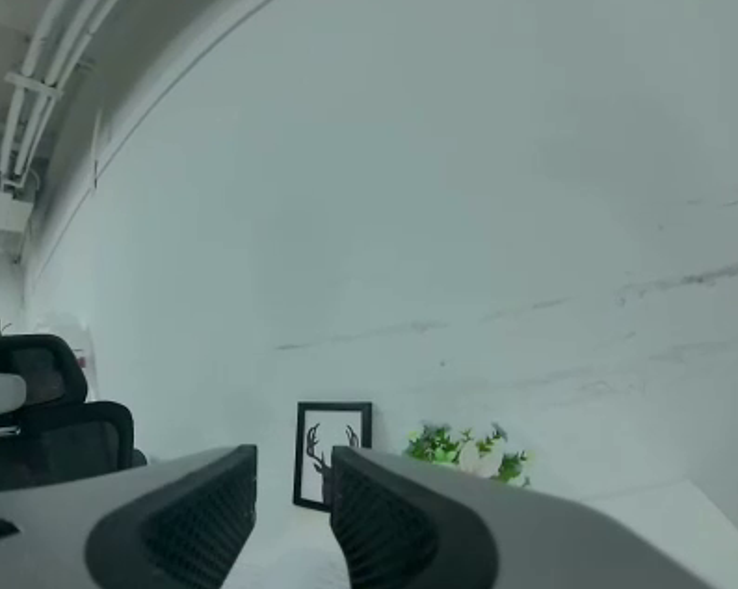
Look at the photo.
Q: how far between the surface at <274, 134> and the surface at <132, 314>
(a) 27.6cm
(b) 48.3cm
(c) 84.7cm
(d) 15.7cm
A: (c)
Q: how far away is the surface at <331, 337> from the camera in this shot
(a) 11.7cm
(b) 52.5cm
(c) 5.5cm
(d) 24.8cm
A: (b)
Q: Distance of the surface at <218, 97> relative to the surface at <458, 418>?
(a) 244.3cm
(b) 106.2cm
(c) 161.1cm
A: (b)
Q: If you stretched a string from the surface at <79, 435> straight to the surface at <331, 337>, how long would it be?
(a) 101.3cm
(b) 54.8cm
(c) 29.7cm
A: (b)
Q: So how far away from us is the surface at <437, 398> in this picture?
(a) 45.2cm
(b) 185.8cm
(c) 72.4cm
(d) 116.0cm
A: (a)
